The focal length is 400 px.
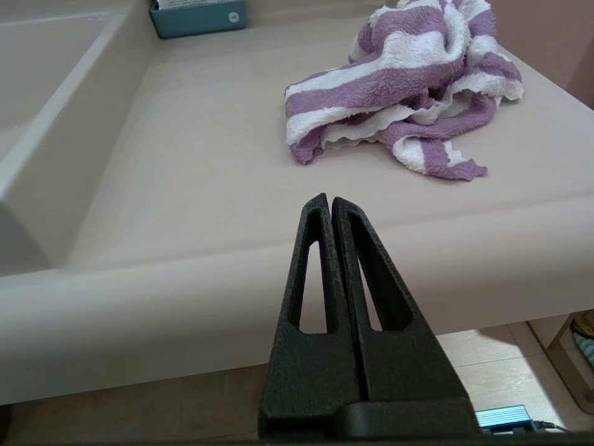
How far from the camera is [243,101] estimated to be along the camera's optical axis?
0.342m

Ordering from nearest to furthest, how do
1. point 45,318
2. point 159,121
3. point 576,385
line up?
point 45,318 → point 159,121 → point 576,385

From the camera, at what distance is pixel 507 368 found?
0.946 meters

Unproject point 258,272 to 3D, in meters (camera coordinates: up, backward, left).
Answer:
(-0.026, -0.213, 0.020)

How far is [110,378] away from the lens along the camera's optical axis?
0.238 metres

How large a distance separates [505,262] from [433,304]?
0.046 metres

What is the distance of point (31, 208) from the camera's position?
0.217 meters

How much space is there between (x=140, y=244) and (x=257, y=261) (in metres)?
0.075

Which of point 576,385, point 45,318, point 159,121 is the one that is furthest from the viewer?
point 576,385

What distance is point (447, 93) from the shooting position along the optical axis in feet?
0.952

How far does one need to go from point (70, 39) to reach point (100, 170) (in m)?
0.208

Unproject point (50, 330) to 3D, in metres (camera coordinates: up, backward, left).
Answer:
(-0.057, -0.212, 0.131)

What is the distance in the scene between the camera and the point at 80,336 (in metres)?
0.214

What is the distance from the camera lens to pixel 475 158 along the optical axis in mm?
267

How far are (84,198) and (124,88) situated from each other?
0.133 meters

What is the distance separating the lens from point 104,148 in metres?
0.301

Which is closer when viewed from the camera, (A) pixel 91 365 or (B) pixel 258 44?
(A) pixel 91 365

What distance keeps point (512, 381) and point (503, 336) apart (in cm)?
11.5

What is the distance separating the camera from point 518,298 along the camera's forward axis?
0.239m

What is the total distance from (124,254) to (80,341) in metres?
0.051

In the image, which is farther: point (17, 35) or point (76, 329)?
point (17, 35)

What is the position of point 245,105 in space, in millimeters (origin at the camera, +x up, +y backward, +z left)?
(99, -337, 43)

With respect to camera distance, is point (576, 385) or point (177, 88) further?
point (576, 385)
